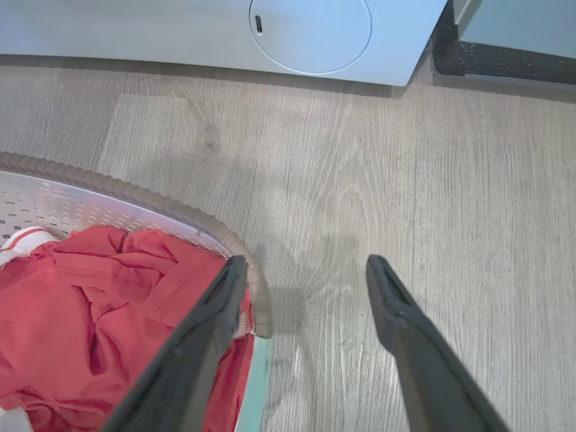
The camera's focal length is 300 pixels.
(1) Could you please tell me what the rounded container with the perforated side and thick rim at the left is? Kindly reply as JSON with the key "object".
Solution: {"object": "laundry basket"}
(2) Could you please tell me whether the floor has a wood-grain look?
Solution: Yes, the floor has a wood-grain look.
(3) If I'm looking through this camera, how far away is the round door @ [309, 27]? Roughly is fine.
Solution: 26 cm
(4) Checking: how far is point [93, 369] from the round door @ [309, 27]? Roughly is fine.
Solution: 33 cm
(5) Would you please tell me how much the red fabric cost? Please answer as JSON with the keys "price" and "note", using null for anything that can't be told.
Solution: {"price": null, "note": "I'm sorry, but the price of the red fabric can't be told from the photo."}
